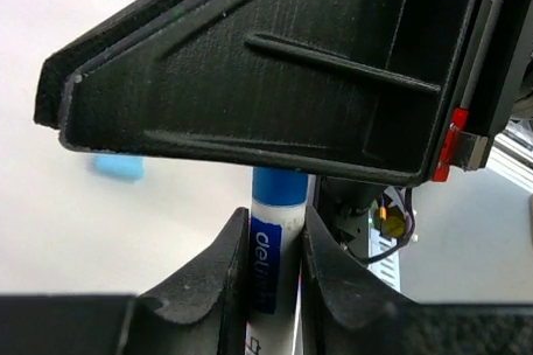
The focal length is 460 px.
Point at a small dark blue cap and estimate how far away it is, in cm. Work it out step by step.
Location: (276, 187)
Edges: (252, 185), (306, 190)
Size in pixels = √((306 - 252)² + (190 - 185)²) = 54 px
Actual size ≈ 1.4 cm
Depth = focal length · actual size / size in pixels = 460 · 1.4 / 54 = 11.9 cm
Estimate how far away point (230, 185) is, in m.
0.478
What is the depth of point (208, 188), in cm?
46.0
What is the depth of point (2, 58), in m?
0.435
